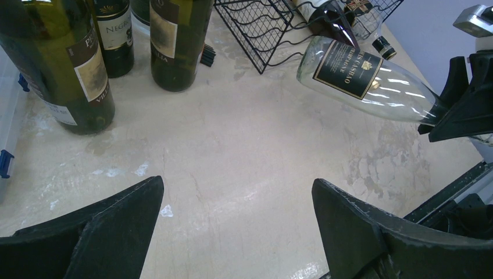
Give the bottle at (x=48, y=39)'s coordinates in the camera frame, in cm, with axes x right, y down, z forward. Answer: (-16.3, -8.2, 20.1)
